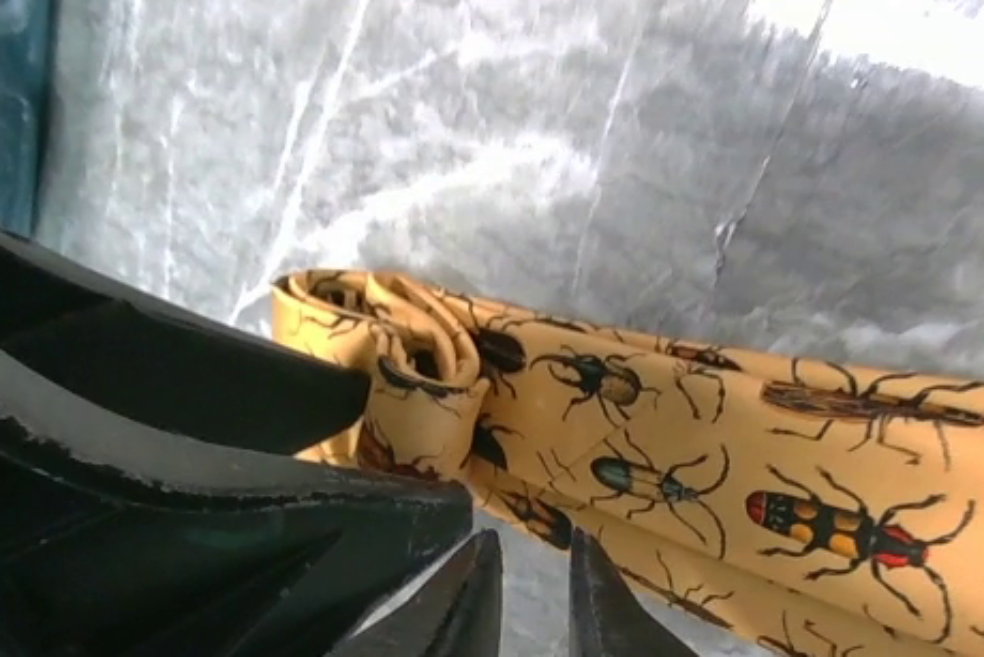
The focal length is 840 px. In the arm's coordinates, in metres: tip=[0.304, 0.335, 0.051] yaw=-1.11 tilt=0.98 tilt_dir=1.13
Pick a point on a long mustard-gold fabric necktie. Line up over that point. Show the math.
Long mustard-gold fabric necktie: at (910, 531)
Where the gripper would land: (621, 529)
Offset right in the image ≈ 0.056 m
Offset up in the image ≈ 0.009 m
Image right, in the arm's axes = (cos(yaw), sin(yaw)) = (cos(-1.11), sin(-1.11)) = (0.445, -0.896)
Image up, in the arm's axes = (-sin(yaw), cos(yaw)) = (0.896, 0.445)
Move = offset right * image right + offset up * image up = 0.056 * (0.445, -0.896) + 0.009 * (0.896, 0.445) = (0.033, -0.046) m
Goal = tip + move = (0.304, 0.335) + (0.033, -0.046) = (0.337, 0.289) m
Length of the move = sqrt(0.033^2 + (-0.046)^2) = 0.057 m
Lined up already (within 0.02 m)? 0.057 >= 0.02, so no
